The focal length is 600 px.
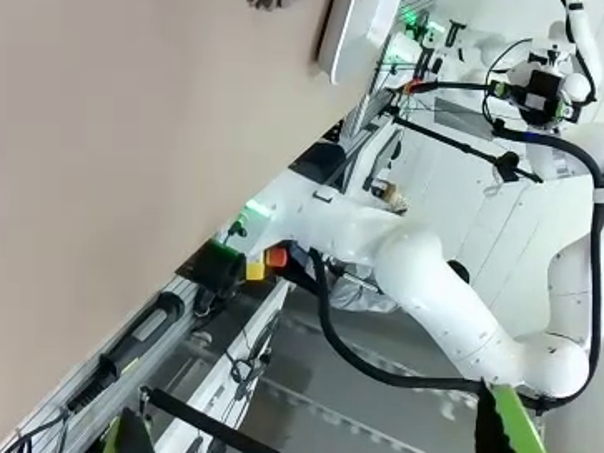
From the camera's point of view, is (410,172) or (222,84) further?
(410,172)

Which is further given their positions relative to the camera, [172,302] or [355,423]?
[355,423]

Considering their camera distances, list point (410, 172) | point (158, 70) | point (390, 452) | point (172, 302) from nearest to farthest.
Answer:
1. point (158, 70)
2. point (172, 302)
3. point (390, 452)
4. point (410, 172)

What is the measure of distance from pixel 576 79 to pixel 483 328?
0.443 m

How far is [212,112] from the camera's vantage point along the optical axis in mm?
500

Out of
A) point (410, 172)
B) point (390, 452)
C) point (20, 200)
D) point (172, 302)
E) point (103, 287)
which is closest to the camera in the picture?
point (20, 200)

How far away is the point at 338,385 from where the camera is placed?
3839mm

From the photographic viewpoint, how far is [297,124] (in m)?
0.775

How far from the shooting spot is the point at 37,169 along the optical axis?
30.3 cm

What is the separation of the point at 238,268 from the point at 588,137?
62.4 centimetres

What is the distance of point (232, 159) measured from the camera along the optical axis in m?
0.597

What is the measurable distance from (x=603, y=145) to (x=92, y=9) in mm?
844

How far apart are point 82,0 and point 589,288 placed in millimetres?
850

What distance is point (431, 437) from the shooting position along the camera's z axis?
11.956ft

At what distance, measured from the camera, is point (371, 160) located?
8.332 ft

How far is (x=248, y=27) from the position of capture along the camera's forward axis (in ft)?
1.605

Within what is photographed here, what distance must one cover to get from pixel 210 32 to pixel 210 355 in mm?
868

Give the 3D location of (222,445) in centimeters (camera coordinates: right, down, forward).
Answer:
(-21.2, 57.3, 149.6)

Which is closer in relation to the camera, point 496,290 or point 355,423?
point 355,423

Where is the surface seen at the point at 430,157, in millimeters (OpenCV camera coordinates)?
(836, -457, 3852)

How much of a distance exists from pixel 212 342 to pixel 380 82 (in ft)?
4.466

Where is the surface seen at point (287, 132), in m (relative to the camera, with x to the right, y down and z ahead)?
(-0.019, -0.118, 0.745)

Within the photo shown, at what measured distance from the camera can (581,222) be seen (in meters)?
3.637
